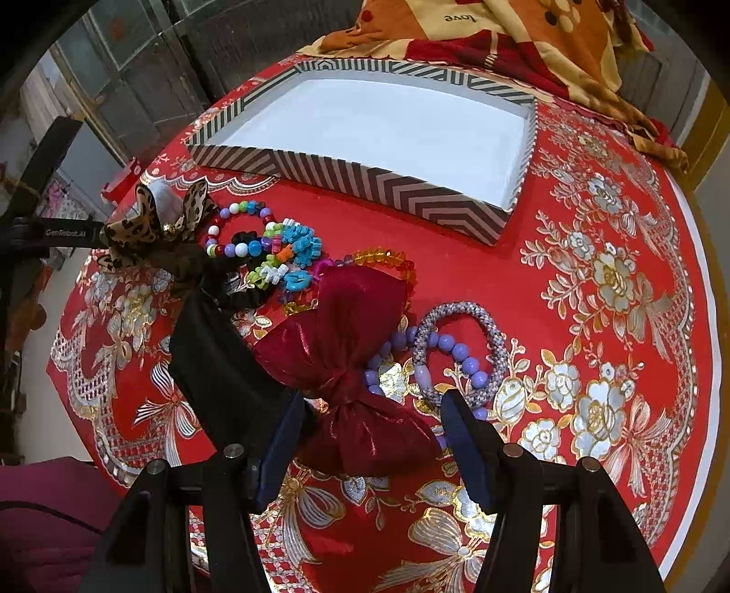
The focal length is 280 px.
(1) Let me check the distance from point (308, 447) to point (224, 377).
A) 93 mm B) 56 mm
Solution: B
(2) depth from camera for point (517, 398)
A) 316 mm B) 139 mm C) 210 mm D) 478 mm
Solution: B
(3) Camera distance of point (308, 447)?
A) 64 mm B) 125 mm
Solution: B
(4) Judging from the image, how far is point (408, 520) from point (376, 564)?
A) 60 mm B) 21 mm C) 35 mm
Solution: C
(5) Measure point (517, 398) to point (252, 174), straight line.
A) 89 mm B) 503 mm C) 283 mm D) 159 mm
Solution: C
